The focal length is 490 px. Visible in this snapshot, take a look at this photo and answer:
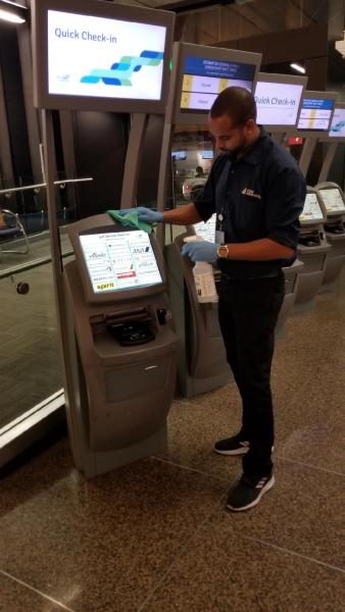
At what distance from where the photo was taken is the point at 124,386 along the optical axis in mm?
2162

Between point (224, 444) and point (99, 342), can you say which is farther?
point (224, 444)

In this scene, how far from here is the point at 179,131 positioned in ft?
18.2

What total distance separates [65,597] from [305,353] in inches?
99.5

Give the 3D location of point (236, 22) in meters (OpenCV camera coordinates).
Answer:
(1.32, -5.85, 10.12)

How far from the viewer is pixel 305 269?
4.47 meters

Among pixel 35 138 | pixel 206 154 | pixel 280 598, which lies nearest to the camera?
pixel 280 598

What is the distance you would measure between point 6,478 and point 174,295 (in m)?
1.37

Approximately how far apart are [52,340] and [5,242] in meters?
2.16

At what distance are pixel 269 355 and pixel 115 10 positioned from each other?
157 centimetres

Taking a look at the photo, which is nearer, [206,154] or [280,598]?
[280,598]

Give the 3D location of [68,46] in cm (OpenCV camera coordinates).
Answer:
(-40, -101, 191)

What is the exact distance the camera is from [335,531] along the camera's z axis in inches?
79.0

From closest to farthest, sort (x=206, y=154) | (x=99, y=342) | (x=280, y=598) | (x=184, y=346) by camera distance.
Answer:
(x=280, y=598), (x=99, y=342), (x=184, y=346), (x=206, y=154)

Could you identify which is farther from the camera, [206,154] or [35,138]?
[35,138]

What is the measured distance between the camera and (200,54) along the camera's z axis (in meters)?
2.65

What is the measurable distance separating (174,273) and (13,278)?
3.49 feet

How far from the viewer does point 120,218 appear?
2160 mm

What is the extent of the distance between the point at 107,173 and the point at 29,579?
7580 mm

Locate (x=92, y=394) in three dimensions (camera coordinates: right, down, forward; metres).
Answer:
(-0.34, 0.38, 2.10)

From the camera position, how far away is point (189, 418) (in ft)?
9.43

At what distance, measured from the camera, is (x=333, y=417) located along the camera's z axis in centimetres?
285

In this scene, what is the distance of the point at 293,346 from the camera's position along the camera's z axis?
3.87 meters
